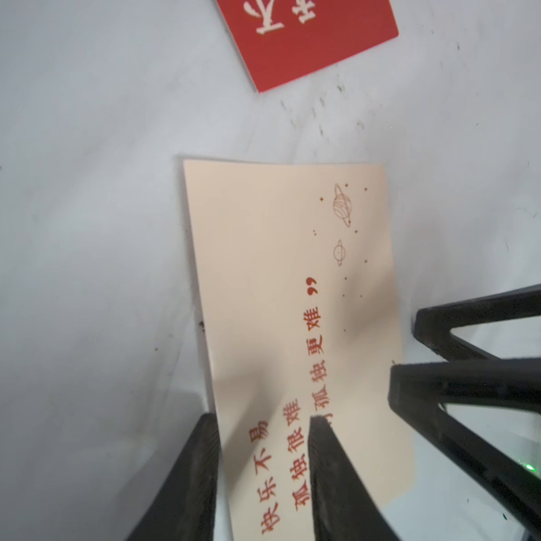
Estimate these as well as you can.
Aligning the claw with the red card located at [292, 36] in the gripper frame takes 0.3 inches to the right and 4.3 inches up.
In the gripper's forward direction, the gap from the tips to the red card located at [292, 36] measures 3.2 inches.
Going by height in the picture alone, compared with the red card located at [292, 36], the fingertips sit lower.
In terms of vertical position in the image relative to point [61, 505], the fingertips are further up.
